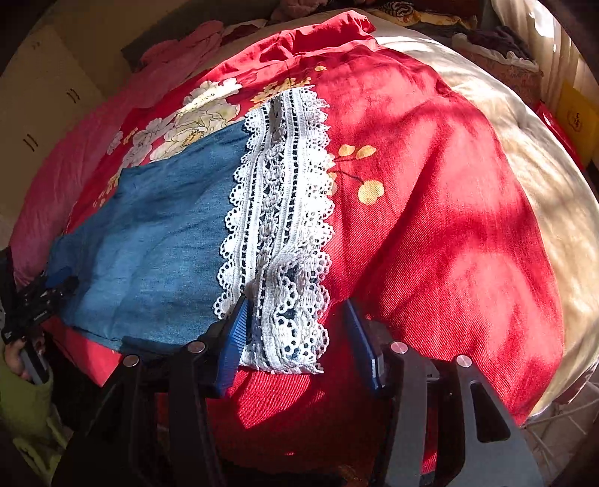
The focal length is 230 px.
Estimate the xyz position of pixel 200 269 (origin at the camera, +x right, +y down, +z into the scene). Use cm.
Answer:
(-6.5, 1.5, 14.5)

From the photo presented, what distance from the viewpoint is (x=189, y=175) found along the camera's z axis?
0.618 ft

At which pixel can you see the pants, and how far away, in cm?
[158, 240], 17.6 cm

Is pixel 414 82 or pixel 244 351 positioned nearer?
pixel 244 351

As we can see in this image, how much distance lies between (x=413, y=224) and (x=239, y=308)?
0.09 meters

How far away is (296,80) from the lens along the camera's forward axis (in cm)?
26.4

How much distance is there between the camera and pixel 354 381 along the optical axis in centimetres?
8.7

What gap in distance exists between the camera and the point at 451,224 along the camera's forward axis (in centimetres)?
9.7

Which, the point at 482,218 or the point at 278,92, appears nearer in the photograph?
the point at 482,218

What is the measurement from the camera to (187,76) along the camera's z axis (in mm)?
737

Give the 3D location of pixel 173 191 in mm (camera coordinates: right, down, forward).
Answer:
(-116, -52, 190)

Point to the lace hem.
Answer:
(280, 224)

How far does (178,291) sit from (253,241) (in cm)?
6.6

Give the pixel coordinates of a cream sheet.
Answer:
[524,150]

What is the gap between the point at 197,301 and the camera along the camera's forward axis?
134 millimetres

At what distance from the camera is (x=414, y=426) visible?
0.128 ft

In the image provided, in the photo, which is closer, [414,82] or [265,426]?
[265,426]

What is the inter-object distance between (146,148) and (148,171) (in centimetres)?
13.0

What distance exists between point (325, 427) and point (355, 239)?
94 mm

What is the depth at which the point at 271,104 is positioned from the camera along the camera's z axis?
0.561 feet
